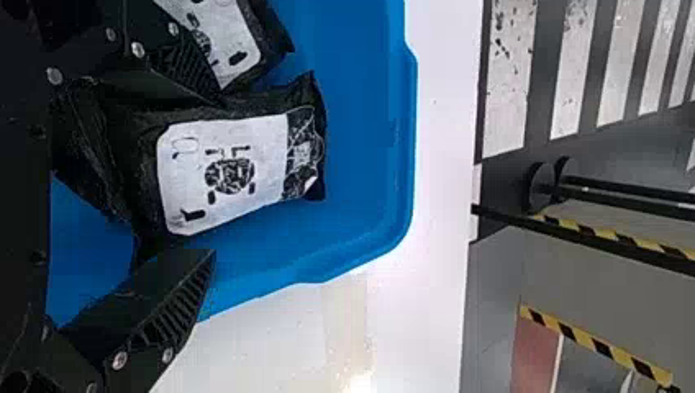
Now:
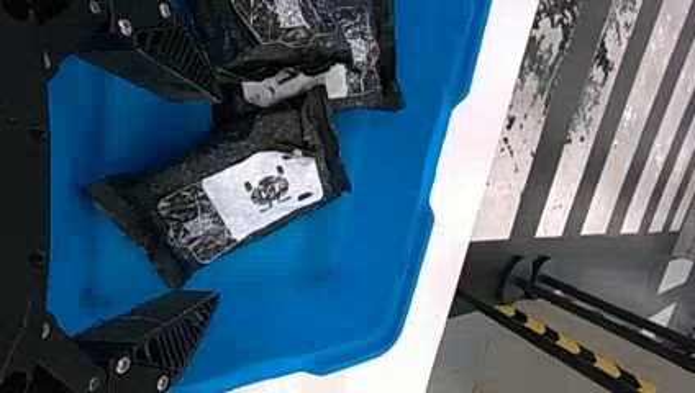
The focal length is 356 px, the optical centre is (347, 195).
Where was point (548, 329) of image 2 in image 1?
[582, 227]
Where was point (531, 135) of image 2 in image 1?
[525, 29]
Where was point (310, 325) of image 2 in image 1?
[301, 230]
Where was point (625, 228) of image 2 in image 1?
[643, 109]
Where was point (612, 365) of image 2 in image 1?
[653, 244]
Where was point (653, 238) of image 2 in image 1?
[675, 112]
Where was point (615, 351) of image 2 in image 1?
[655, 231]
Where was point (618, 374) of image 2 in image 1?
[661, 250]
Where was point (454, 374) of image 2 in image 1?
[497, 292]
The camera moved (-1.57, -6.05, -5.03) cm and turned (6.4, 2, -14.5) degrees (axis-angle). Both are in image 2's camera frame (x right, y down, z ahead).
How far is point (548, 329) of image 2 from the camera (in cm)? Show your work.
Match in image 1: (582, 227)
Lens distortion: small
With the camera's turn undone = (582, 227) rotated by (-6.4, -2, 14.5) degrees = (550, 323)
Parallax in y = 323 − 329 = -6 px, too small to triangulate
Depth ≈ 209.5 cm
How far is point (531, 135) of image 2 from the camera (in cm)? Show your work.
Match in image 1: (525, 29)
Lens distortion: small
With the camera's turn undone = (525, 29) rotated by (-6.4, -2, 14.5) degrees = (533, 122)
Parallax in y = 122 − 135 = -13 px
Pixels from centre = 122 − 195 = -73 px
Depth = (focal length × move down − pixels from centre × move ahead) ÷ parallax = (356 × (-6.05) − (-73) × (-5.03)) ÷ (-13) = (-2153.8 − 367.19) ÷ (-13) = -2520.99 ÷ (-13) = 193.9 cm
